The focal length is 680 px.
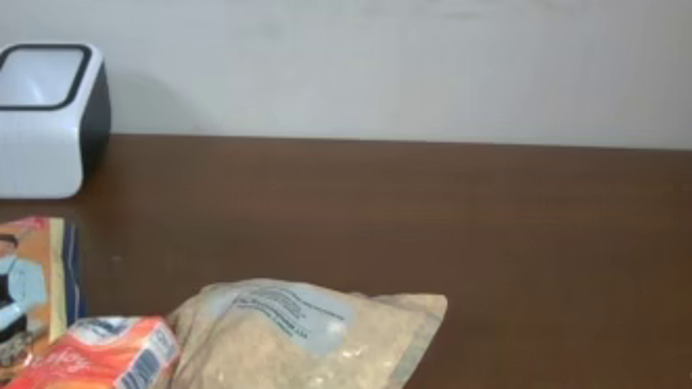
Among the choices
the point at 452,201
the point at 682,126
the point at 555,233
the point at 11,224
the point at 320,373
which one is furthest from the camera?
the point at 682,126

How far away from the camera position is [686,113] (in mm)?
613

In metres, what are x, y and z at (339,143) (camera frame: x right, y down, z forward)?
(-0.006, -0.046, 0.624)

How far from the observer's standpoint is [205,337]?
32.8cm

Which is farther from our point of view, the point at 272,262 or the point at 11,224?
the point at 272,262

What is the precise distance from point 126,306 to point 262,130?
0.271 m

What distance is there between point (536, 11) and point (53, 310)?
1.444 feet

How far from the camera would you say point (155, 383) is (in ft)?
1.001

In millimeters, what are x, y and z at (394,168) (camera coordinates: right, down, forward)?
(41, -22, 580)

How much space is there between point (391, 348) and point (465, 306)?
0.088 meters

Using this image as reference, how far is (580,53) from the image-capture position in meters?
0.590

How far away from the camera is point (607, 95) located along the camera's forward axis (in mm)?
607

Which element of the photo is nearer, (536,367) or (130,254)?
(536,367)

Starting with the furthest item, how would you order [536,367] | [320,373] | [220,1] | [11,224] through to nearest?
[220,1] → [11,224] → [536,367] → [320,373]

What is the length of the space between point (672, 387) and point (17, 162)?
17.92 inches

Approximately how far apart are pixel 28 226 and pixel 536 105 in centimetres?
43.0

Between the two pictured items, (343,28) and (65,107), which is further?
(343,28)

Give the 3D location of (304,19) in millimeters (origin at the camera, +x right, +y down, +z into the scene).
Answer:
(-36, -148, 586)

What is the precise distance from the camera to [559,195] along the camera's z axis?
53.7 cm

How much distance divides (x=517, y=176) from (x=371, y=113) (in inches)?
5.72

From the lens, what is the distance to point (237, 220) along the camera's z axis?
0.494 m

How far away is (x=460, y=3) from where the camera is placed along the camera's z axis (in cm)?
57.4

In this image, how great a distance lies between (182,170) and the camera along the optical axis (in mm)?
568
